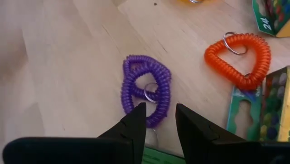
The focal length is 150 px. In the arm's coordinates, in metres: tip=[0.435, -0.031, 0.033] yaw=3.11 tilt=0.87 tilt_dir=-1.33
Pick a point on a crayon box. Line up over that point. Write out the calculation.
Crayon box: pixel (267, 109)
Where the gripper would land: (161, 112)
Offset right in the picture ≈ 0.068 m
Offset up in the picture ≈ -0.006 m (measured in the arm's xy plane; from this camera angle, the point appears above the landing spot)
Picture right, in the arm's axes = (cos(yaw), sin(yaw)) = (cos(3.11), sin(3.11)) = (-1.000, 0.032)
Picture up, in the arm's axes = (-sin(yaw), cos(yaw)) = (-0.032, -1.000)
Move = offset right × picture right + offset up × picture up = 0.068 × (-1.000, 0.032) + (-0.006) × (-0.032, -1.000) = (-0.068, 0.008) m
Target = tip + move = (0.435, -0.031) + (-0.068, 0.008) = (0.367, -0.023) m
Distance to move = √((-0.068)² + 0.008²) = 0.068 m
Lined up before the move (within 0.02 m)? 0.068 ≥ 0.02, so no
